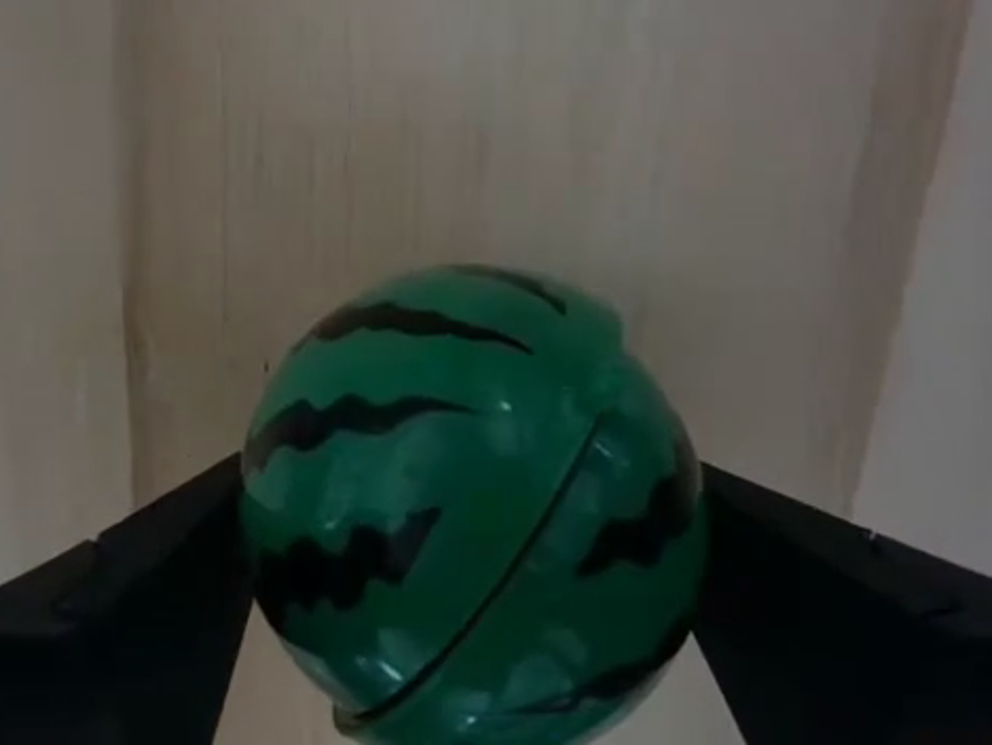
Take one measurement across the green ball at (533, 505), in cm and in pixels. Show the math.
Actual size ≈ 5.6 cm
Edge pixels: (242, 505), (703, 505)
Apparent size = 703 - 242 = 461 px
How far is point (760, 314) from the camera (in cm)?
13.0
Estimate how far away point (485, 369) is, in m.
0.074
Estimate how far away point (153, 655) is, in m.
0.069
